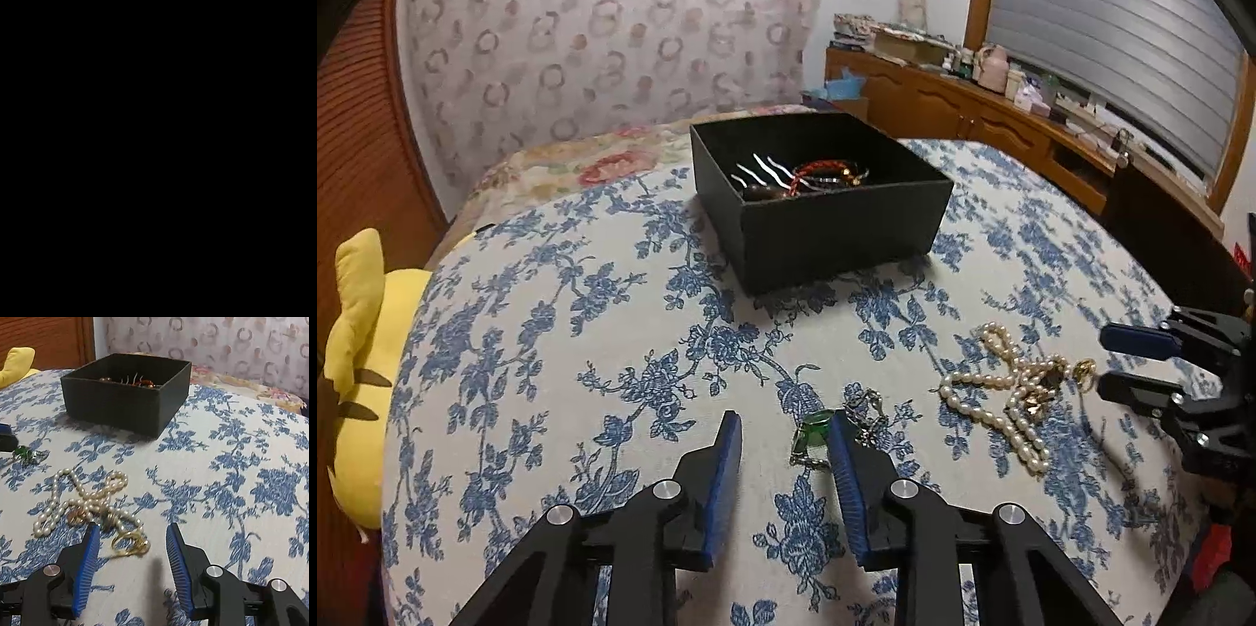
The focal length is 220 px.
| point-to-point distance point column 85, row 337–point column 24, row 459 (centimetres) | 138 |
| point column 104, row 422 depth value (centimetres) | 25 |
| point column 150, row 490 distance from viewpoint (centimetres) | 18 |
